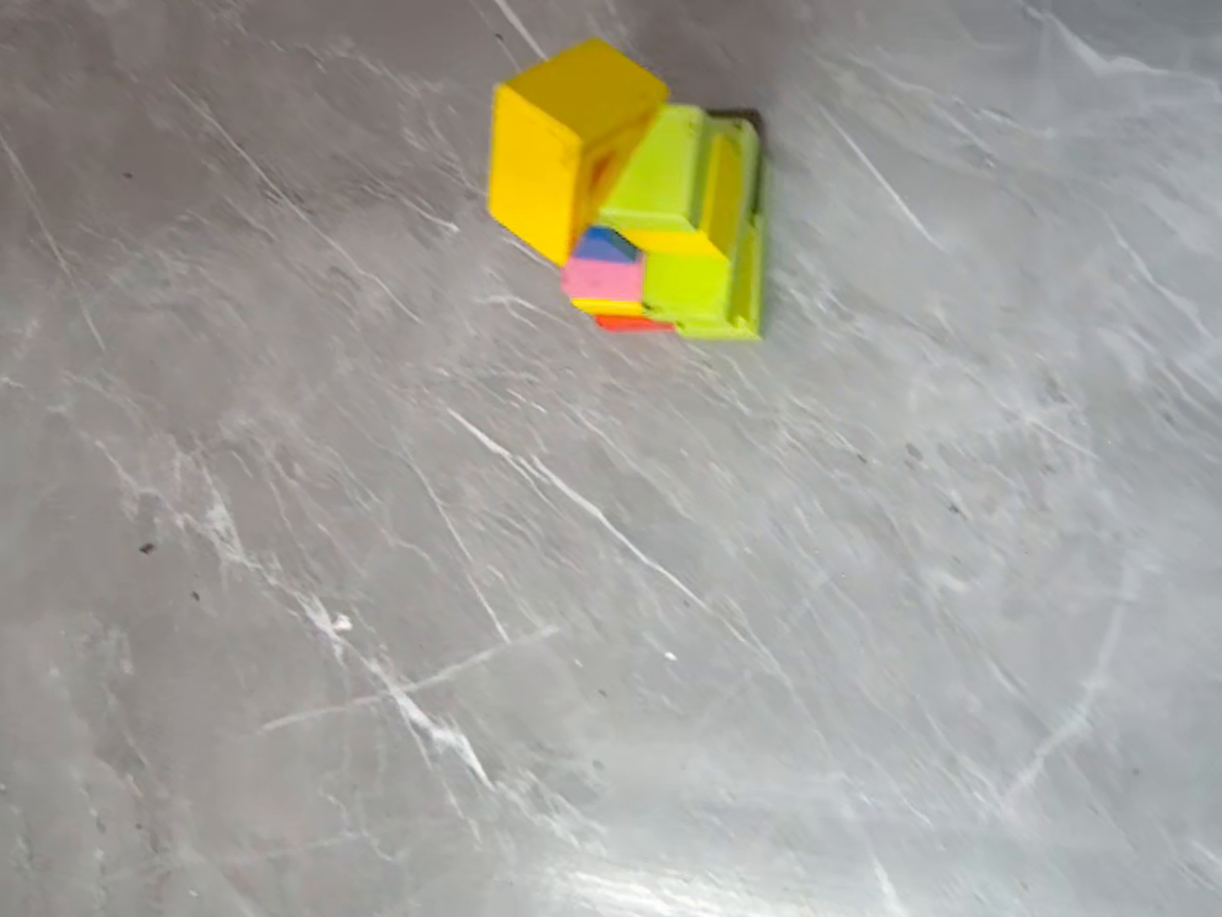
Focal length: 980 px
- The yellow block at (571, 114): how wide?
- My estimate is 0.035 m.
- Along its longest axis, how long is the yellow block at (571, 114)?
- Approximately 0.054 m.
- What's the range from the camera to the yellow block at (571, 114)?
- Roughly 0.253 m.
